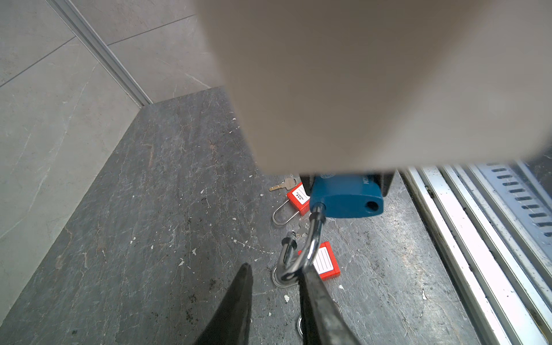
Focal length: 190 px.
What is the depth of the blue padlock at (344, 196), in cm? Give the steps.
Real size ≈ 3.6 cm
Edge pixels: (310, 197), (381, 195)
Size in pixels = √((381 - 310)² + (197 - 195)²) = 71 px
Depth = focal length × real size / size in pixels = 190 × 3.6 / 71 = 9.6 cm
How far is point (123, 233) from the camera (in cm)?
38.4
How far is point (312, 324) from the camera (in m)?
0.068
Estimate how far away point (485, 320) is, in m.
0.201
